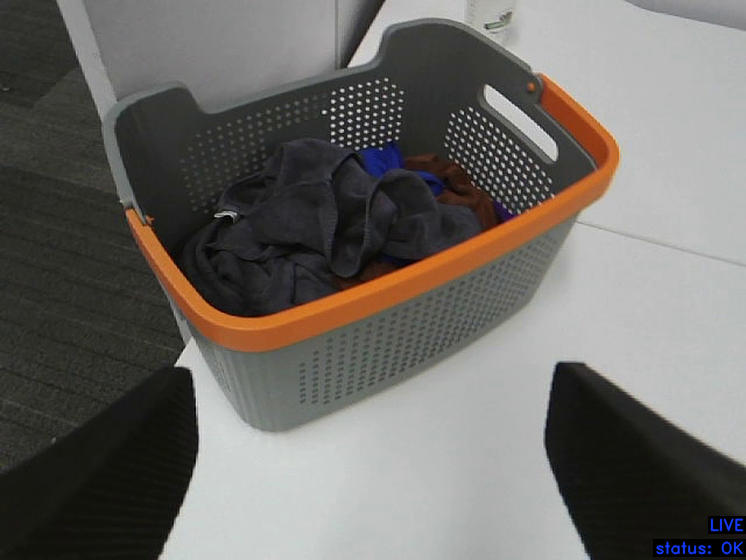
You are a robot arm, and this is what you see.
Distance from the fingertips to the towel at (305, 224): 16.1 inches.
